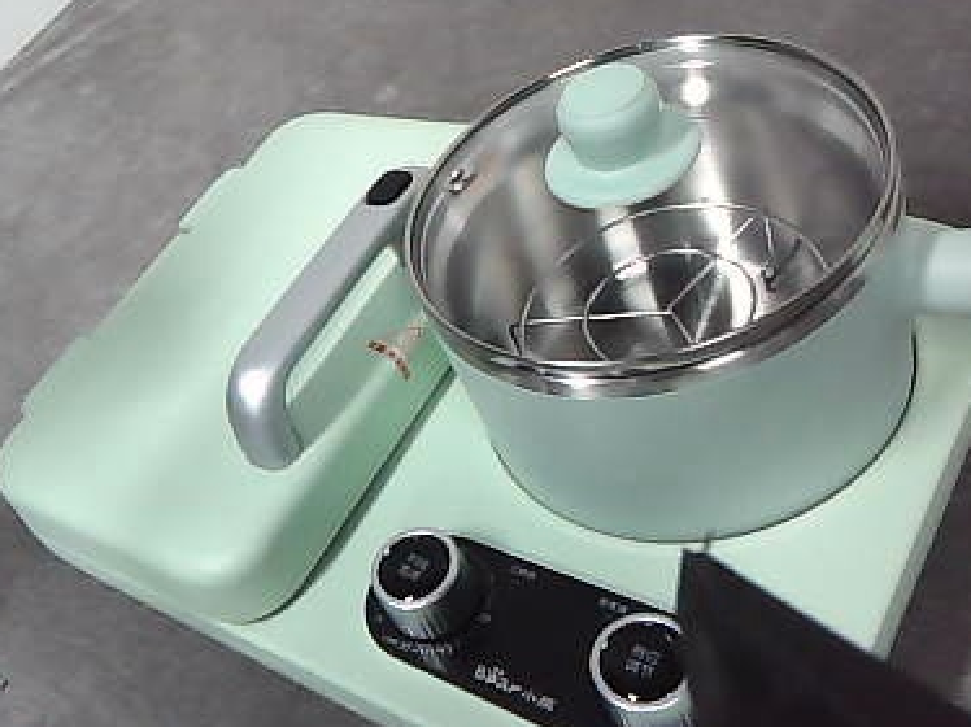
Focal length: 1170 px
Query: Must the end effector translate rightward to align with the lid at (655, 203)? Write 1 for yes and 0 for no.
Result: 1
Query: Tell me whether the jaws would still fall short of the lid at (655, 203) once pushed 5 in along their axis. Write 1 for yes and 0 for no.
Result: 1
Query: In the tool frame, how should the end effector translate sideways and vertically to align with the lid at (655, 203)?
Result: right by 4.4 in, down by 1.4 in
